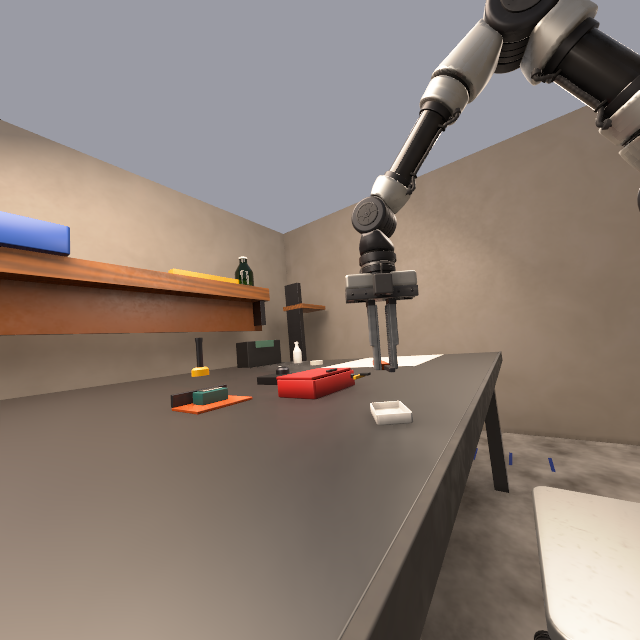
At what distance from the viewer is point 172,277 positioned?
2.016 metres

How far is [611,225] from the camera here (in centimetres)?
202.1

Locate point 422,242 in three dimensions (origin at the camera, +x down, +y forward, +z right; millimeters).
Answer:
(-814, 2824, 1077)

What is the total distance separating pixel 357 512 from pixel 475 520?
1544 millimetres

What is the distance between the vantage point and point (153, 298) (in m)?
2.040

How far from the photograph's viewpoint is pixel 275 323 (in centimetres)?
363.5

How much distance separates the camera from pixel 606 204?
203.9cm

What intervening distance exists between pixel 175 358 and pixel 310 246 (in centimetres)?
218.3

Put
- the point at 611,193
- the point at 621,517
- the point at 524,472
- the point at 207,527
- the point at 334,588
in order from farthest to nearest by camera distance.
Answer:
the point at 611,193, the point at 524,472, the point at 621,517, the point at 207,527, the point at 334,588

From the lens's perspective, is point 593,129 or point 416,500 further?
point 593,129

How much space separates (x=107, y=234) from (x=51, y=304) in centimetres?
88.3

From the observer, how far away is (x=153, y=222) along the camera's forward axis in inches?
98.71

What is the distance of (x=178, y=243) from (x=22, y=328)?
1.465 meters

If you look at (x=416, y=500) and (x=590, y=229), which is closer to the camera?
(x=416, y=500)

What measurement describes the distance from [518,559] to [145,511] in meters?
1.478

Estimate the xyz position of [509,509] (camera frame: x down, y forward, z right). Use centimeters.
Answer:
(96.7, 137.1, 96.7)

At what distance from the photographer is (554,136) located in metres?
2.223

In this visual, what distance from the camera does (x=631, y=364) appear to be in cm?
194.8

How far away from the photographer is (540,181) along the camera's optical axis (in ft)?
7.446

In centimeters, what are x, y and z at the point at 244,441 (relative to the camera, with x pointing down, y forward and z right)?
(19.4, 42.8, -12.0)

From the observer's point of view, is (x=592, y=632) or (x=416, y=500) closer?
(x=416, y=500)

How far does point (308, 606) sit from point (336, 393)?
2.031 feet

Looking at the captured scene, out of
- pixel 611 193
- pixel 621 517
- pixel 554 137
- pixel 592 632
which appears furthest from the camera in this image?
pixel 554 137
